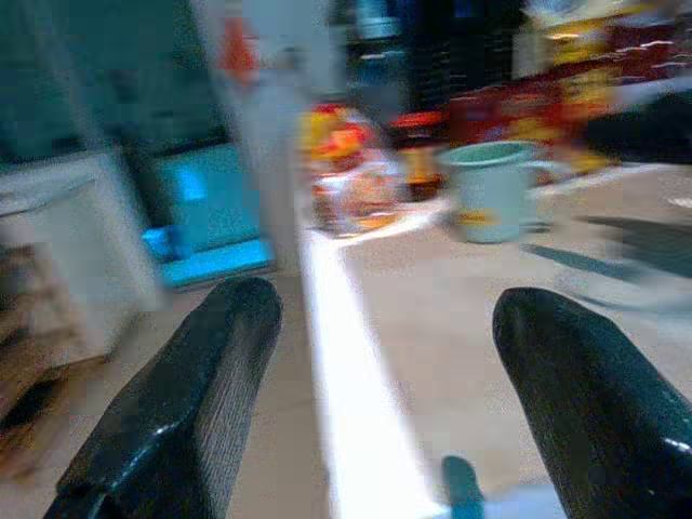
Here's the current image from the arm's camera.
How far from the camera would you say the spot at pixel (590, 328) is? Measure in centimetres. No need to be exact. 7
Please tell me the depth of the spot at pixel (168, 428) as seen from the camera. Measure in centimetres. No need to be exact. 6
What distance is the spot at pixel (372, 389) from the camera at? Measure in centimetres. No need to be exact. 27
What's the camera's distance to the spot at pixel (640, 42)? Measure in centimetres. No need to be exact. 49
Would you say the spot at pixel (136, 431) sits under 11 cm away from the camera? Yep
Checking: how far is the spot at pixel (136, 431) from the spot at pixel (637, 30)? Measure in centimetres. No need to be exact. 63
